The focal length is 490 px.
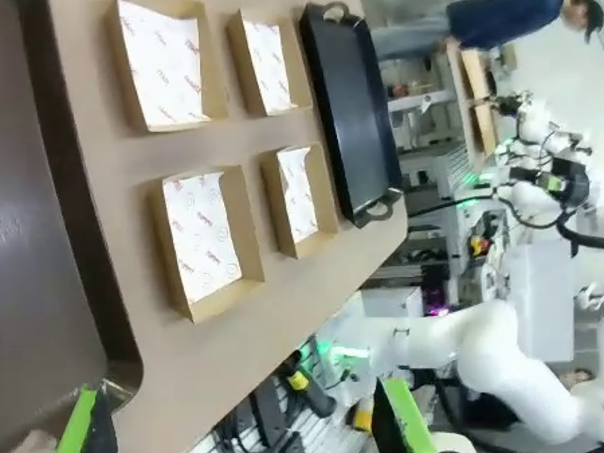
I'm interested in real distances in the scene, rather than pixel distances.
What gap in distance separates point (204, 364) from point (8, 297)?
239 millimetres

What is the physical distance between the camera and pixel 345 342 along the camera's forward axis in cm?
104.0

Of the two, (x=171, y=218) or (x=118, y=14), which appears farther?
(x=171, y=218)

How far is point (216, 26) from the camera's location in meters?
0.57

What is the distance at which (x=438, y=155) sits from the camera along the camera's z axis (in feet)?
8.02

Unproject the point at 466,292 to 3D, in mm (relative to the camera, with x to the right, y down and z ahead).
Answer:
(917, 359, 2584)

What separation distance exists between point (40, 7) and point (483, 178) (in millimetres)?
2781

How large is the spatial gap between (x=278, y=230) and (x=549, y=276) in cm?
220.1

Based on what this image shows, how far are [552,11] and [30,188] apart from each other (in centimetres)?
237.8

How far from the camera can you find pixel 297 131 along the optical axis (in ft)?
2.33

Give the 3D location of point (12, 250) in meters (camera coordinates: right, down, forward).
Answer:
(-0.217, 0.018, 0.321)

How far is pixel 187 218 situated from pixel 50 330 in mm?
196

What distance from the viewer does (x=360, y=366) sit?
103.0 cm

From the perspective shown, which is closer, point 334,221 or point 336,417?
point 334,221

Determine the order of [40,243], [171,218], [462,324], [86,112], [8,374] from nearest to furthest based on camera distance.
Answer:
[8,374] < [40,243] < [86,112] < [171,218] < [462,324]

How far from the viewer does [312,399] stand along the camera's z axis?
907mm

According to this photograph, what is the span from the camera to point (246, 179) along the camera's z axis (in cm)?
54.1

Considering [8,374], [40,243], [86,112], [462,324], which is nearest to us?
[8,374]

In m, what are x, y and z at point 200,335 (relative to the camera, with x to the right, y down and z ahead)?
(-0.107, 0.116, 0.500)

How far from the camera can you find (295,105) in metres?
0.71

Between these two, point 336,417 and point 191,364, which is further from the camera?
point 336,417

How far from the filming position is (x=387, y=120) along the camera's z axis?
996 millimetres

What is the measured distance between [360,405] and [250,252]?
2.387ft
